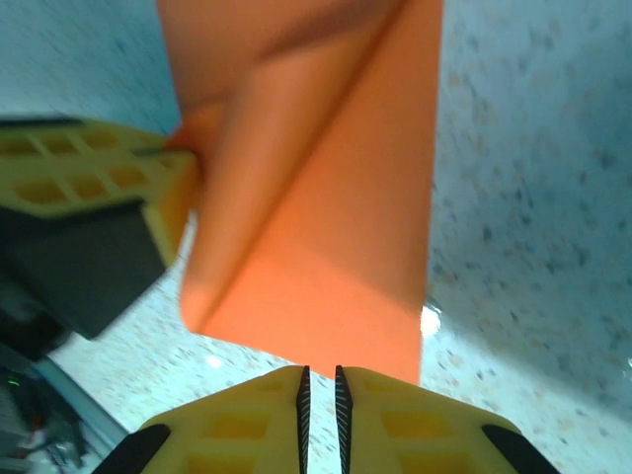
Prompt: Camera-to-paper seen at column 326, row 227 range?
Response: 11.8 centimetres

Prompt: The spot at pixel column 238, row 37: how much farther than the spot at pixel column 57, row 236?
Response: 2.4 centimetres

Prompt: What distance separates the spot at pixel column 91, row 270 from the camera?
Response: 10.6 centimetres

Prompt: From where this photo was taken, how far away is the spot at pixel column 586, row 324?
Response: 8.3 centimetres

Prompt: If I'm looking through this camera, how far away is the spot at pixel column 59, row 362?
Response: 34.4 centimetres

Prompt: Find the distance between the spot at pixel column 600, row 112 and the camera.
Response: 7.1 centimetres

